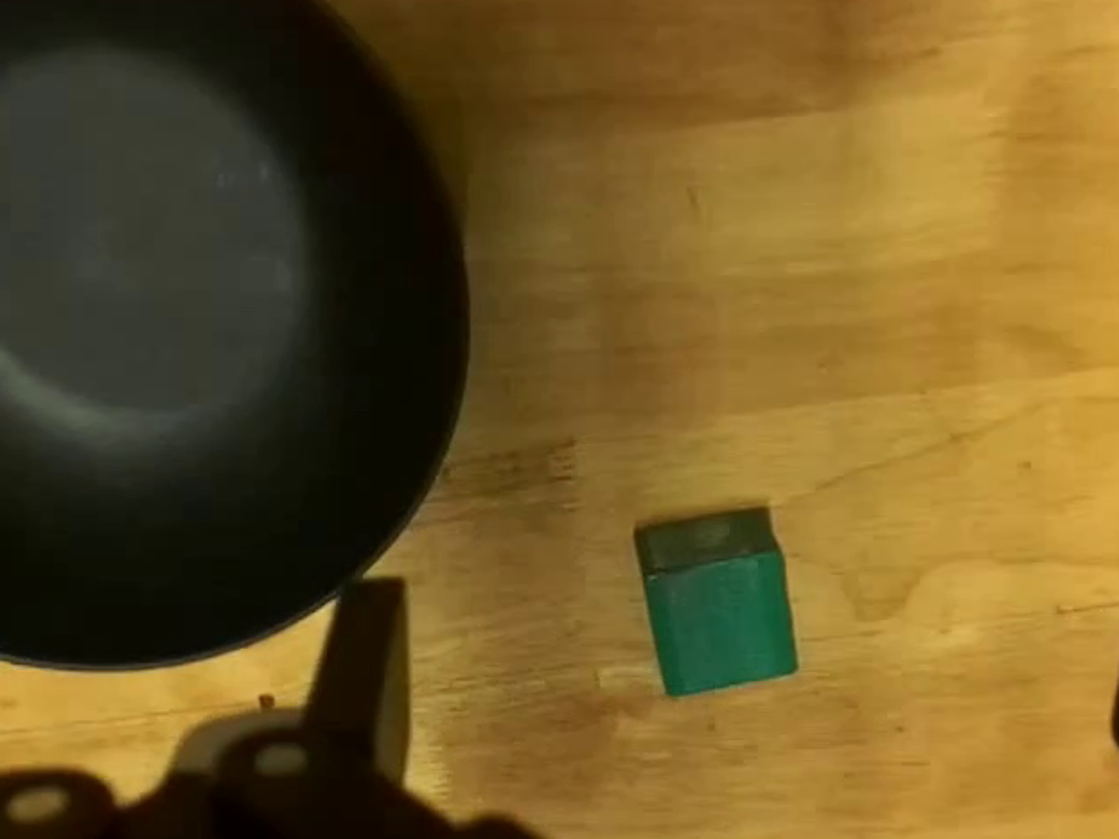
**will need to grip the green block, how wide is it
[cm]**
3.9 centimetres

